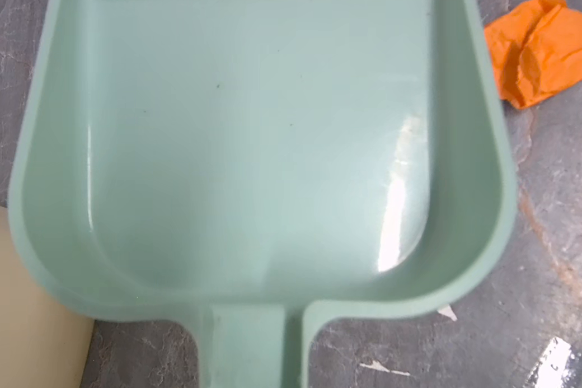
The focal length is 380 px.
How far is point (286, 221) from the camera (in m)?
0.127
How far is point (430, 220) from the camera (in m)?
0.123
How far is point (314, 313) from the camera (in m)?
0.089
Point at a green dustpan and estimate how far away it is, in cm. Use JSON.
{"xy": [262, 180], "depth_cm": 13.0}
